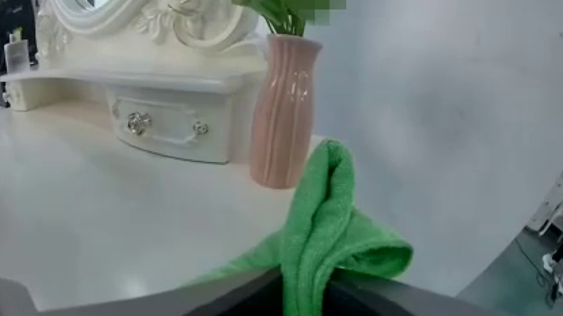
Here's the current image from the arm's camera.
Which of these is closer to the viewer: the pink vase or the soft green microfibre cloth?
the soft green microfibre cloth

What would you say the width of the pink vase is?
1.9 in

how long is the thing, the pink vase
5.0 in

